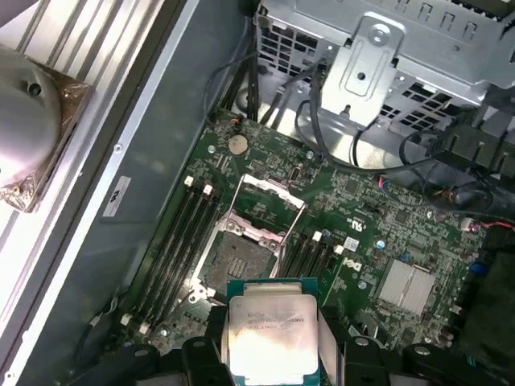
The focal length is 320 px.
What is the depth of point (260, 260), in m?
0.316
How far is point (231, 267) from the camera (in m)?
0.317
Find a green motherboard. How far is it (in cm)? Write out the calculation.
Position in the image: (387, 260)
Opposite edges: (163, 216), (446, 343)
Size in pixels = √((446 − 163)² + (343 − 216)²) = 310 px
Real size ≈ 30.5 cm
Distance = focal length × real size ÷ size in pixels = 320 × 30.5 ÷ 310 = 31.5 cm
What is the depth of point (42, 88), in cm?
33.0
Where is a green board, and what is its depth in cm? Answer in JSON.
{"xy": [348, 208], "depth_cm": 32.2}
